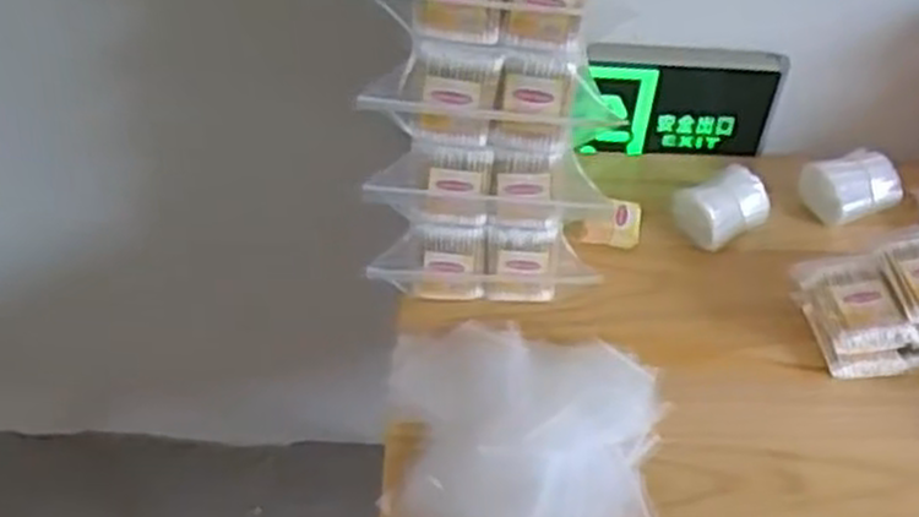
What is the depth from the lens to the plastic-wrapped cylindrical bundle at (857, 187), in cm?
88.1
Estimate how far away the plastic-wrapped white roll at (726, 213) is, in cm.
85.8
